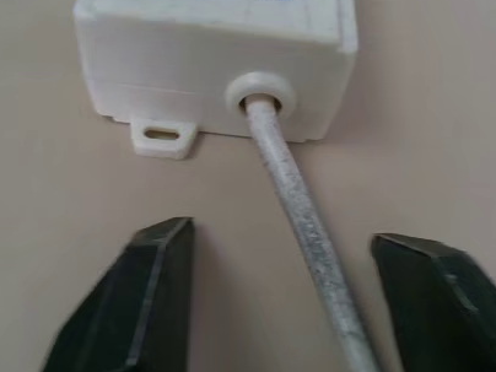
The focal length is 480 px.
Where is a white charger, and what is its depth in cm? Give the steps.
Pixel: (214, 4)
Edges: (77, 30), (355, 30)
Apparent size = 355 - 77 = 278 px
Real size ~ 6.0 cm
Distance from the camera = focal length * real size / apparent size = 480 * 6.0 / 278 = 10.4 cm
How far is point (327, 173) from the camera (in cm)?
12.1
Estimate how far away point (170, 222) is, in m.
0.104
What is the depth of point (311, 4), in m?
0.108
